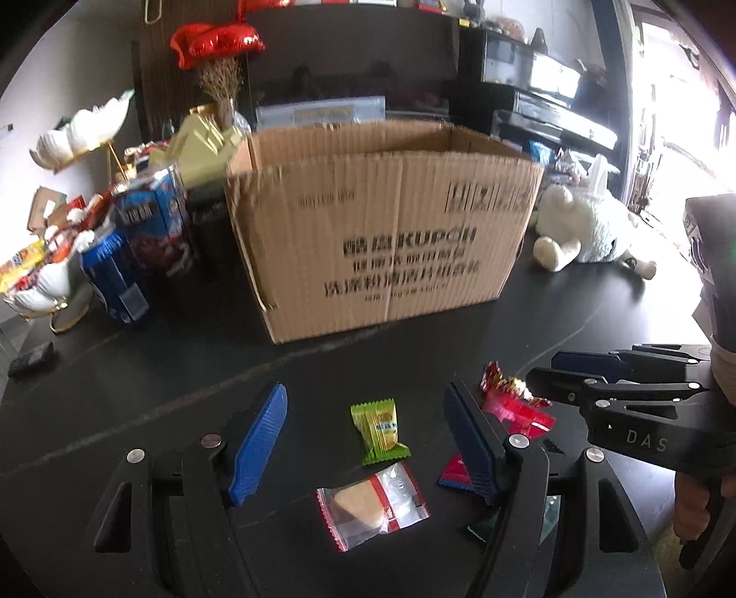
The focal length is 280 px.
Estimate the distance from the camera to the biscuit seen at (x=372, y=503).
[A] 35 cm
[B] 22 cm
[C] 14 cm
C
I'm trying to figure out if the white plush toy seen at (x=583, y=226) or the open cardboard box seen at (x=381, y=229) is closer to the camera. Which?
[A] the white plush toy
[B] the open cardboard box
B
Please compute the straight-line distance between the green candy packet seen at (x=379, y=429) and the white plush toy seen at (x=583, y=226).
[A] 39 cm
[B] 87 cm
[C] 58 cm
A
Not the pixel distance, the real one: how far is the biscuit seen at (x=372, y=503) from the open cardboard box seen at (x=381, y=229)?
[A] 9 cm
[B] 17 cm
B
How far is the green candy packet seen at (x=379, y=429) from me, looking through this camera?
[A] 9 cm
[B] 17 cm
B
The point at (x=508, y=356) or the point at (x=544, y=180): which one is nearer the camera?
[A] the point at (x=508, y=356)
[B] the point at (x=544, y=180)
A
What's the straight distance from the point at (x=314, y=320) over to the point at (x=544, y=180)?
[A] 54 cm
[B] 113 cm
A
